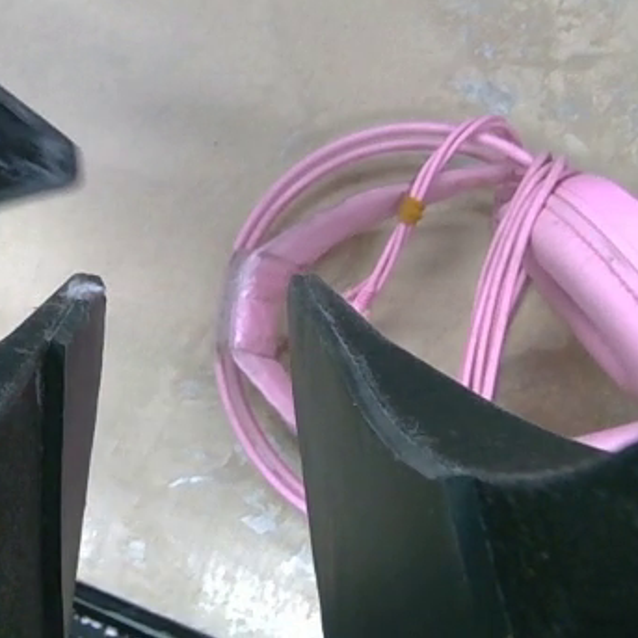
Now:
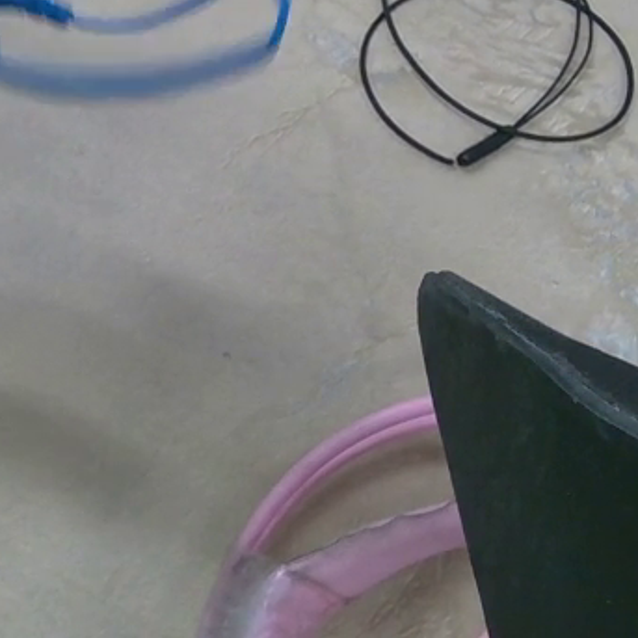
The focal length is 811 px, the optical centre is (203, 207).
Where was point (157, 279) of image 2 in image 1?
[163, 104]
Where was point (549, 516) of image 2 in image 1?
on the gripper
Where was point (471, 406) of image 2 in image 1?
on the gripper
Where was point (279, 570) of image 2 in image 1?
[253, 254]
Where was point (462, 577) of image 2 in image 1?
[380, 249]
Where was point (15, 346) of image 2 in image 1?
[81, 165]
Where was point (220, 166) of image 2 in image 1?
[192, 18]
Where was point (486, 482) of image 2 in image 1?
on the gripper
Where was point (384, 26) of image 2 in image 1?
out of view
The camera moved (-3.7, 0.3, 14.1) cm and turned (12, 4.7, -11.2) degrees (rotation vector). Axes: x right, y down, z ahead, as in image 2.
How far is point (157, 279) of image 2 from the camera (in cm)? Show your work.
In image 1: (163, 104)
Lens distortion: small
With the camera's turn undone = (163, 104) rotated by (-12, -4.7, 11.2) degrees = (101, 261)
Shift in x = 101 - 157 = -56 px
Pixels from centre = 101 - 203 = -102 px
Depth = (focal length · move right - pixels from centre · move ahead) / shift = (811 · (-3.7) - (-102) · 14.1) / (-56) = (-3000.7 - (-1438.2)) / (-56) = -1562.5 / (-56) = 27.9 cm
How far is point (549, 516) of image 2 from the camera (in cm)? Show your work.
In image 1: it moves with the camera, so can't triangulate
Depth by eye ≈ 9.5 cm
